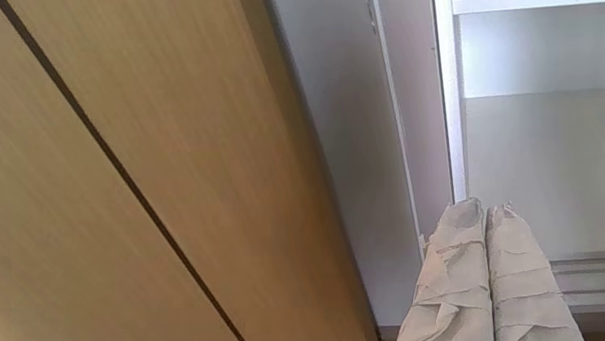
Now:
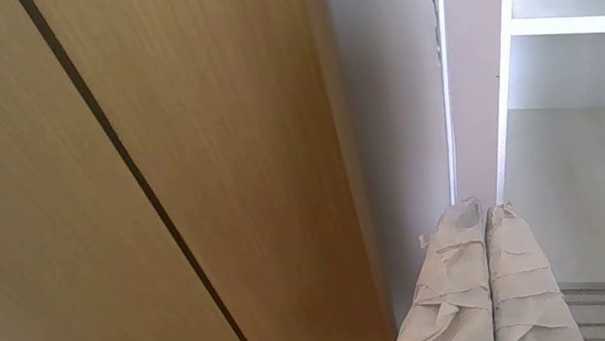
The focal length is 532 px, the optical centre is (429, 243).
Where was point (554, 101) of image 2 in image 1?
[528, 86]
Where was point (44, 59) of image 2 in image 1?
[14, 44]
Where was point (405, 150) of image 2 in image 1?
[360, 125]
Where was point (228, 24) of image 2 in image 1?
[171, 5]
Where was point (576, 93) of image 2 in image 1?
[548, 78]
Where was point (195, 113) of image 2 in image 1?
[152, 89]
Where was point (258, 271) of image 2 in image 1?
[226, 239]
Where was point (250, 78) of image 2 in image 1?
[196, 54]
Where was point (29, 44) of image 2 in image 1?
out of view
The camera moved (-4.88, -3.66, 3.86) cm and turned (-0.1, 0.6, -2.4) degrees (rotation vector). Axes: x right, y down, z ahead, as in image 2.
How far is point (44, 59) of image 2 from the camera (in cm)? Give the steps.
Match in image 1: (14, 44)
Lens distortion: small
Corrected for the turn = (14, 44) rotated by (0.1, -0.6, 2.4) degrees = (14, 24)
Shift in y = 24 - 59 = -35 px
Pixels from centre = 24 - 243 = -219 px
Depth = (focal length * move down - pixels from centre * move ahead) / shift = (532 * (-3.66) - (-219) * 3.86) / (-35) = (-1947.12 - (-845.34)) / (-35) = -1101.78 / (-35) = 31.5 cm
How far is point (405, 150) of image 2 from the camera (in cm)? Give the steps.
Match in image 1: (360, 125)
Lens distortion: small
Corrected for the turn = (360, 125) rotated by (0.1, -0.6, 2.4) degrees = (359, 121)
Shift in x = 359 - 405 = -46 px
Pixels from centre = 359 - 429 = -70 px
Depth = (focal length * move right - pixels from centre * move ahead) / shift = (532 * (-4.88) - (-70) * 3.86) / (-46) = (-2596.16 - (-270.2)) / (-46) = -2325.96 / (-46) = 50.6 cm
